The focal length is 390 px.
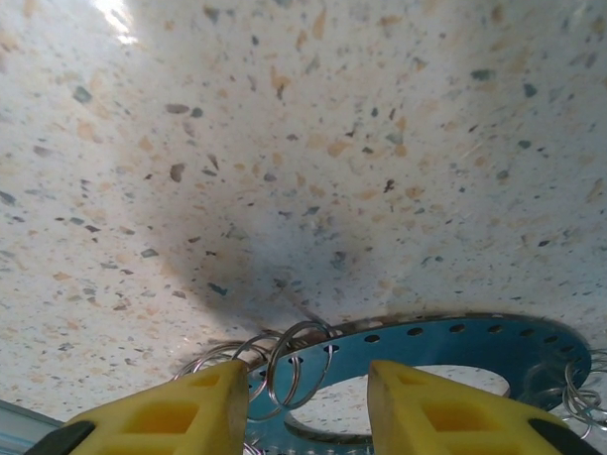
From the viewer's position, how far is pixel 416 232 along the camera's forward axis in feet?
0.254

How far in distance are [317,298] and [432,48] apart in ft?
0.197

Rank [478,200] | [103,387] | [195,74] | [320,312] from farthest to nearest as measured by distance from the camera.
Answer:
[103,387] → [320,312] → [478,200] → [195,74]

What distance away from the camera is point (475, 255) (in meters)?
0.084

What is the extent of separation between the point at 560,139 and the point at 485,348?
7.3cm

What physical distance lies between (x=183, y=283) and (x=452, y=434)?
5.9 centimetres

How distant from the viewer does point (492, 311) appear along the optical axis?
0.103 meters

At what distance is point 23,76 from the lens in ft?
0.165

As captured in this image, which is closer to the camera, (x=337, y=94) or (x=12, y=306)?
(x=337, y=94)

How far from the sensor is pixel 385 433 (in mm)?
75

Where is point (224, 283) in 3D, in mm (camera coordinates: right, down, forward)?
(-18, 12, 86)

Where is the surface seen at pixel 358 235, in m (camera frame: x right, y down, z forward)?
(0.011, 0.002, 0.077)

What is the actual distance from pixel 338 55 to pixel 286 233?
1.38 inches

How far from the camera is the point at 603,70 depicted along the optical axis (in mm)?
55

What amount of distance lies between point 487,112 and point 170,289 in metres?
0.072

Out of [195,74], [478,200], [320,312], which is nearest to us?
[195,74]

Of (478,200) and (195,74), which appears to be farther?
(478,200)

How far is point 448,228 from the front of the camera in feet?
0.254

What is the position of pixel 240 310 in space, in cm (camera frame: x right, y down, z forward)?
(-1.5, 2.0, 9.5)

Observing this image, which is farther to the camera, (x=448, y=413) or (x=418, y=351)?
(x=418, y=351)

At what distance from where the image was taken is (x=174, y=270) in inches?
3.22

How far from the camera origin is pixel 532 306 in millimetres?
103

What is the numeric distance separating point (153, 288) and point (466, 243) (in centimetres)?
6.9
